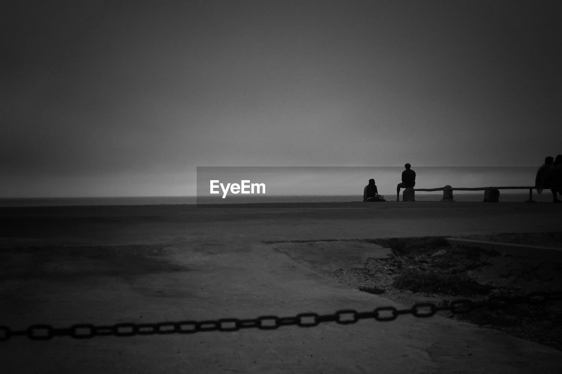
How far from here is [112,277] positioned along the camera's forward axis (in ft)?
23.0

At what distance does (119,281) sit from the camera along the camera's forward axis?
6781mm

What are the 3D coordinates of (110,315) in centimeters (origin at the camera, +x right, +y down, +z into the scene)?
(-199, 150, 516)

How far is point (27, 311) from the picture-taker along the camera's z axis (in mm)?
5301

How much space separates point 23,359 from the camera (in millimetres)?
3924

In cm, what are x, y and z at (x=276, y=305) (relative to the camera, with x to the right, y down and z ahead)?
(-5, 152, 566)

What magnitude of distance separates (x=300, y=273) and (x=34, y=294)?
3904 millimetres

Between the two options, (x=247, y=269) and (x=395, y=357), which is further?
(x=247, y=269)

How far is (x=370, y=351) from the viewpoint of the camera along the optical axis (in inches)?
166

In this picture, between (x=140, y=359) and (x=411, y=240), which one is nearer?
(x=140, y=359)

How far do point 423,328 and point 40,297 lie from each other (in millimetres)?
4888

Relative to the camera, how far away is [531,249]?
779 centimetres

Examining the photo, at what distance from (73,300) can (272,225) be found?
822 centimetres

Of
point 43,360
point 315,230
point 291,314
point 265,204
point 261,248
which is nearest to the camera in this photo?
point 43,360

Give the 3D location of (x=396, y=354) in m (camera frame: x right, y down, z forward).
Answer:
(1.09, 1.58, 4.18)

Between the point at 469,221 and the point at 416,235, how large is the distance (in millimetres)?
4034

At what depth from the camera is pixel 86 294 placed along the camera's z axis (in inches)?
238

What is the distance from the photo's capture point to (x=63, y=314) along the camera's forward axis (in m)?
5.17

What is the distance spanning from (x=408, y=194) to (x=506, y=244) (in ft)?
54.8

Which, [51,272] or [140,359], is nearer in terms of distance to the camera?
[140,359]

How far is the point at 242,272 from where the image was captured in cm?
740

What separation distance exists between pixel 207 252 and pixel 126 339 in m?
4.26

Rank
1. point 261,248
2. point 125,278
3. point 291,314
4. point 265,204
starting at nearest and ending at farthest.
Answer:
point 291,314
point 125,278
point 261,248
point 265,204
